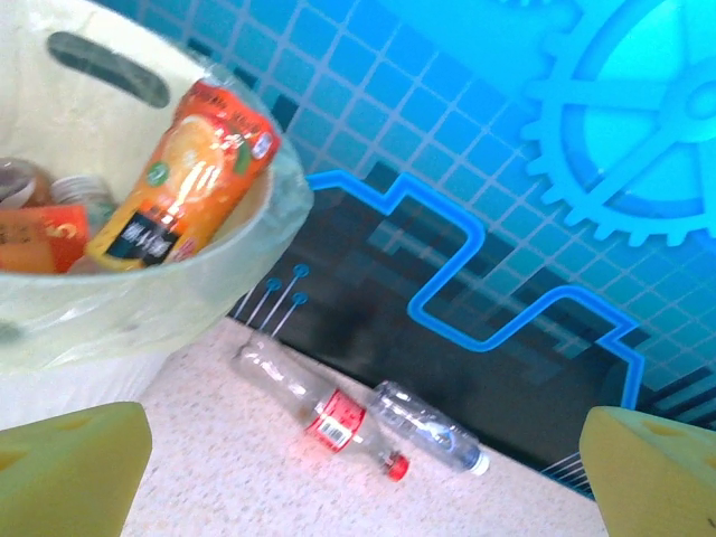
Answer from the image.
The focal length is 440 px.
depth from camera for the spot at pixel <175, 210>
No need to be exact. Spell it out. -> two hundred forty-nine millimetres
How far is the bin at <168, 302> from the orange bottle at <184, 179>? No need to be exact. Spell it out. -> seventy-seven millimetres
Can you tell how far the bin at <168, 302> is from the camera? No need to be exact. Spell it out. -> two hundred eleven millimetres
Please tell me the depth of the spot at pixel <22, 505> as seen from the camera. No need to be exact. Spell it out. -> sixty-one millimetres
